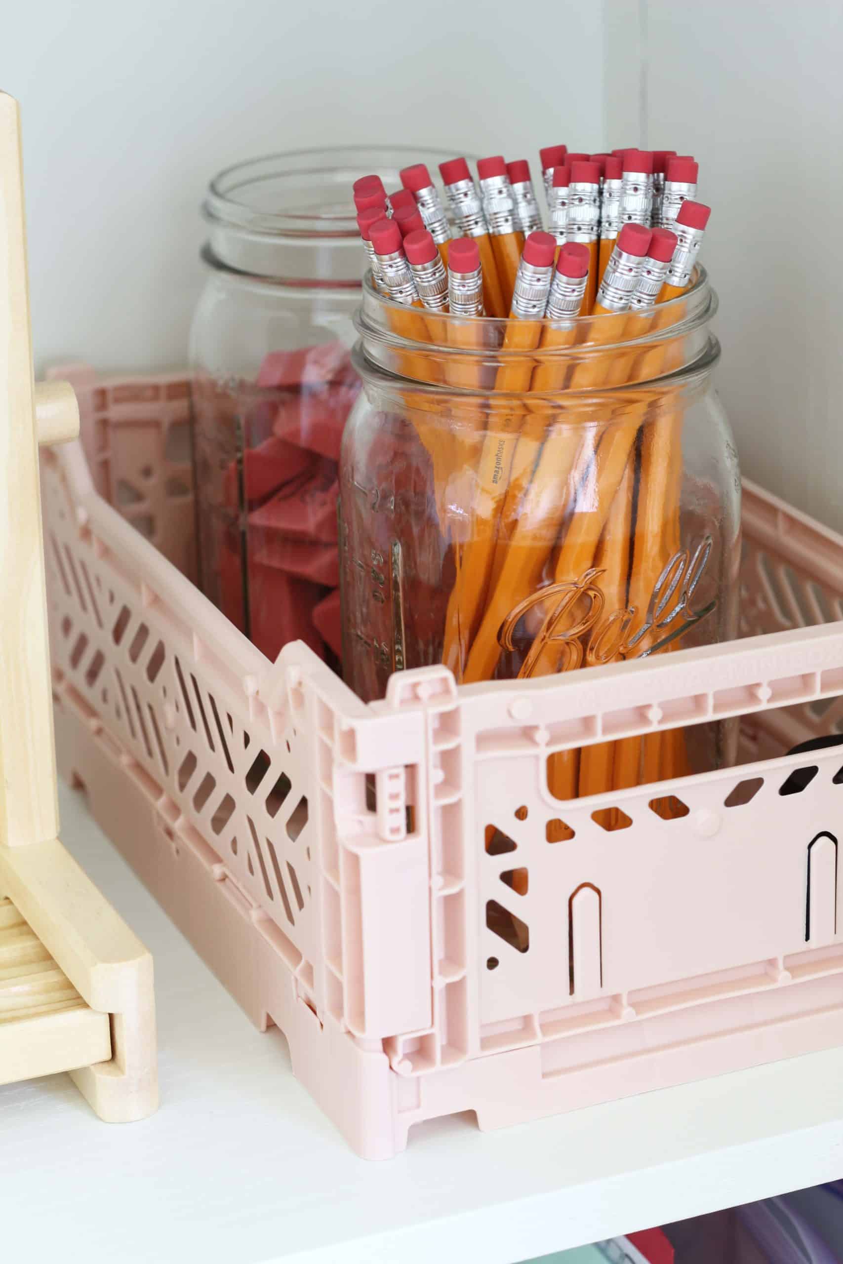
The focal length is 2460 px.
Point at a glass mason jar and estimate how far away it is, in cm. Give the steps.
Position in the image: (278, 387)
Edges: (263, 649), (294, 156)
Apparent size = √((294 - 263)² + (649 - 156)²) = 494 px
Real size ≈ 14.2 cm
Distance from the camera = focal length · real size / apparent size = 2460 · 14.2 / 494 = 70.7 cm
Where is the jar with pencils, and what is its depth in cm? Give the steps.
Position in the image: (541, 507)
Edges: (454, 242), (659, 776)
Apparent size = √((659 - 454)² + (776 - 242)²) = 572 px
Real size ≈ 13.7 cm
Distance from the camera = focal length · real size / apparent size = 2460 · 13.7 / 572 = 58.9 cm
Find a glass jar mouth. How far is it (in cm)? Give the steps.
Position in the image: (559, 366)
Edges: (356, 350), (718, 345)
Apparent size = √((718 - 356)² + (350 - 345)²) = 362 px
Real size ≈ 8.5 cm
Distance from the camera = focal length · real size / apparent size = 2460 · 8.5 / 362 = 57.8 cm
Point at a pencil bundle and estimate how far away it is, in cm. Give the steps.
Position in the image: (546, 409)
Edges: (521, 161), (586, 793)
Apparent size = √((586 - 521)² + (793 - 161)²) = 635 px
Real size ≈ 15.0 cm
Distance from the camera = focal length · real size / apparent size = 2460 · 15.0 / 635 = 58.1 cm
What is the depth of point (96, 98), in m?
0.746
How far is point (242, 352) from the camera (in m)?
0.717
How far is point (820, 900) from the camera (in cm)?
58.2
